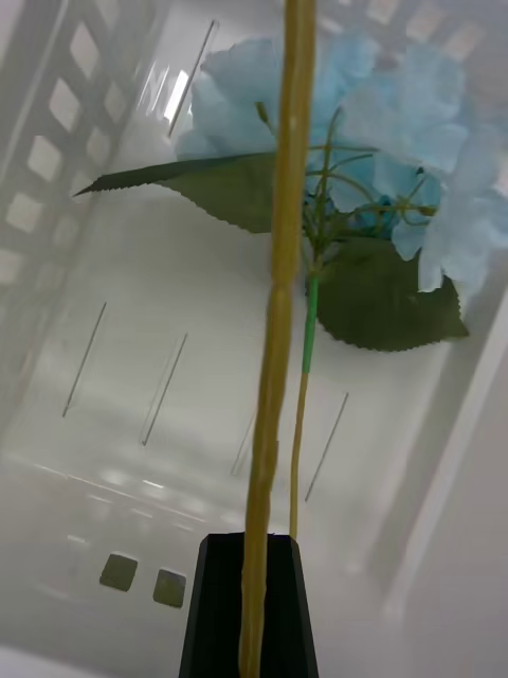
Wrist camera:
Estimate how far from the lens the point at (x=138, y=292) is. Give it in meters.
I'd say 0.253 meters.
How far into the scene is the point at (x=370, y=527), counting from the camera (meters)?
About 0.266 meters from the camera.
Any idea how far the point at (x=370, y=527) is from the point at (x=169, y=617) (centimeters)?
It's about 14.1 centimeters.
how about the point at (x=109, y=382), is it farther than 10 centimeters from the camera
yes
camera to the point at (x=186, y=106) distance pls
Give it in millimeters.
250 millimeters or so.
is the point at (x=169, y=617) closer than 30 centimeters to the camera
yes
